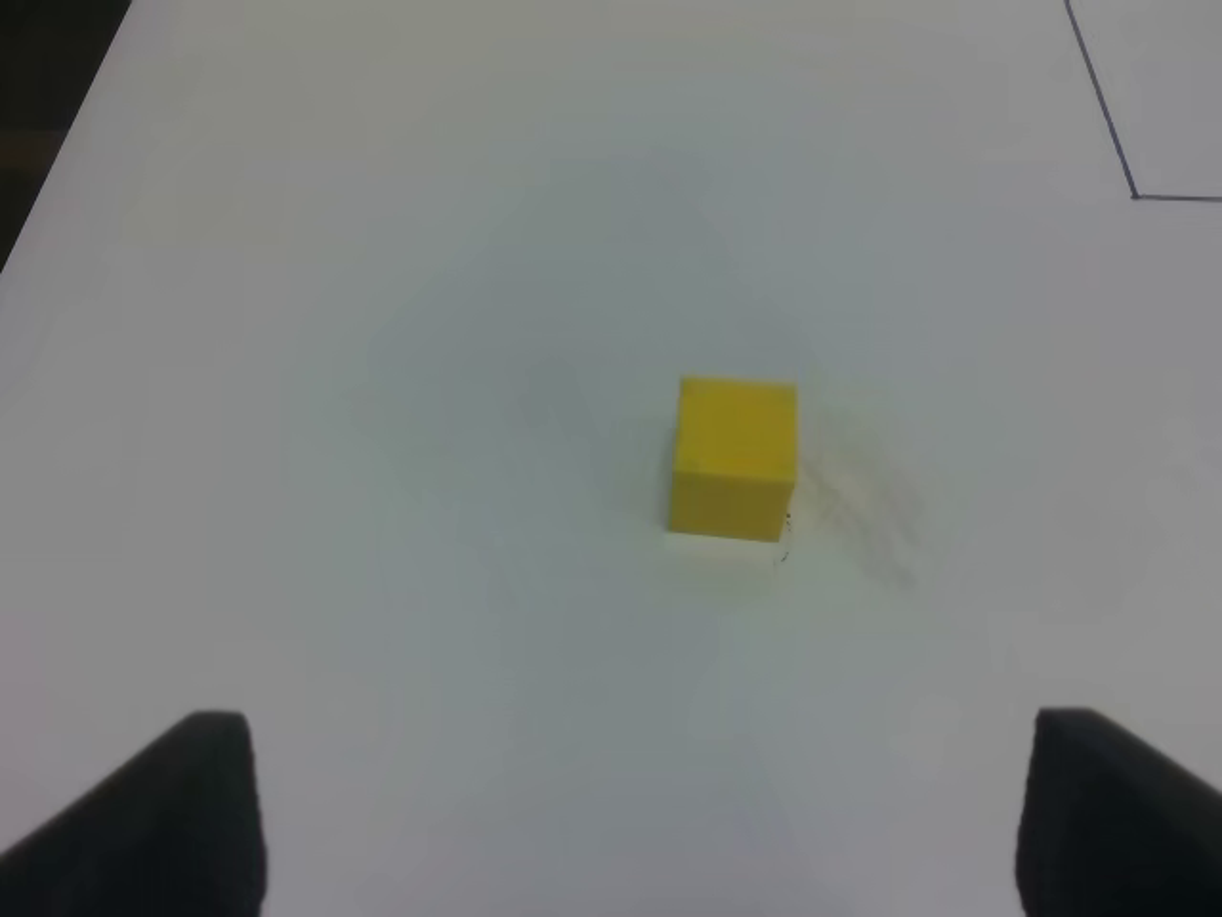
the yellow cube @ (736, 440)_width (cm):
4.0
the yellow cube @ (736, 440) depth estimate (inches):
14.9
